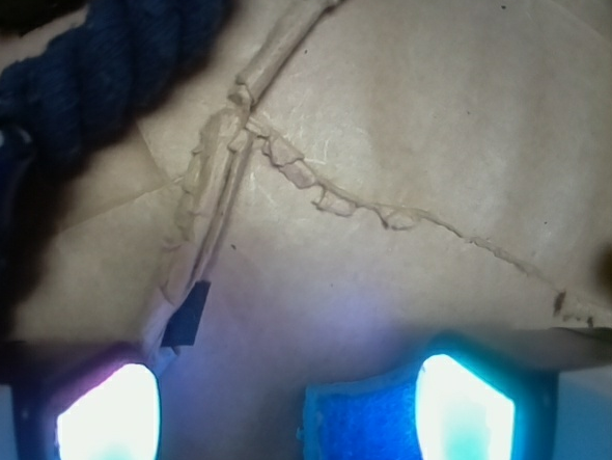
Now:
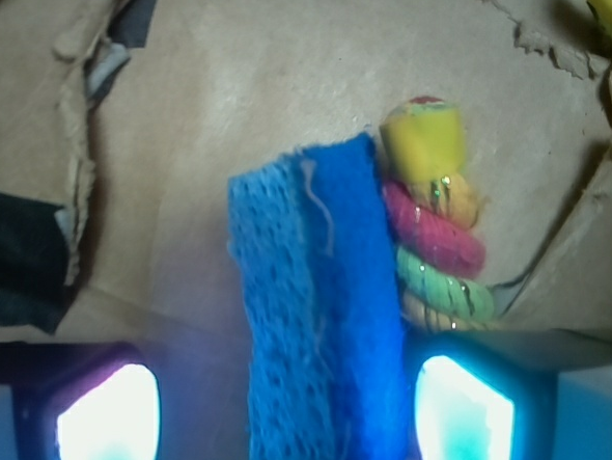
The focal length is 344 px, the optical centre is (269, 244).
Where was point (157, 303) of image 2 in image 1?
out of view
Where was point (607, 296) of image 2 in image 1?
out of view
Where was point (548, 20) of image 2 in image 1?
[591, 282]
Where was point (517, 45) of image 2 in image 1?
[556, 316]
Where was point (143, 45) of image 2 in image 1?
[193, 339]
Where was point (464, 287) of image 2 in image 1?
out of view
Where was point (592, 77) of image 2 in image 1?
out of view
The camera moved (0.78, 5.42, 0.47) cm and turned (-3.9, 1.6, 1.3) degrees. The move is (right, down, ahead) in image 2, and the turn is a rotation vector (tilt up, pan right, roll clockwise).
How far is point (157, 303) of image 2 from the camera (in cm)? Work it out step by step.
Same point in image 1: out of view, so can't triangulate
Depth ≈ 7.1 cm
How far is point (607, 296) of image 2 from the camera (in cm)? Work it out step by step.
Same point in image 1: out of view, so can't triangulate
Depth ≈ 7.5 cm
